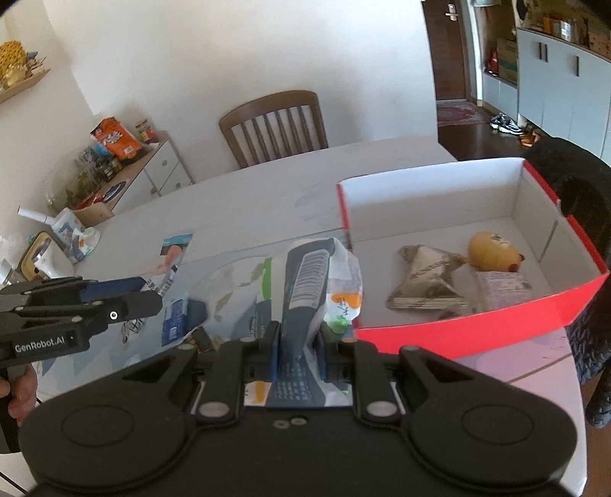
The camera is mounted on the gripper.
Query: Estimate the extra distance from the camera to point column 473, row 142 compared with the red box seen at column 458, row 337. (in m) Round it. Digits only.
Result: 1.60
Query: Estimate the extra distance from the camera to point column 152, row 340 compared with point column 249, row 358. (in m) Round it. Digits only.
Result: 0.30
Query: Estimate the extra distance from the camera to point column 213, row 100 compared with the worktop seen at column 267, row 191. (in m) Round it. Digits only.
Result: 0.50
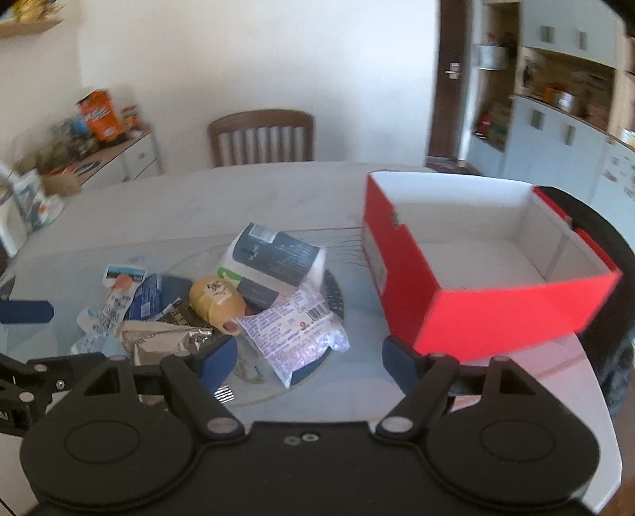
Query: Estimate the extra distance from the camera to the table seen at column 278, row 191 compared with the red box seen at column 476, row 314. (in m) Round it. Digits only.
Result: 0.33
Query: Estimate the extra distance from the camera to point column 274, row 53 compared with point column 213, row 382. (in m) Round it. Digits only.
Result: 0.84
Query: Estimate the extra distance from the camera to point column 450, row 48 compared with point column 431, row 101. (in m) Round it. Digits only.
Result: 0.95
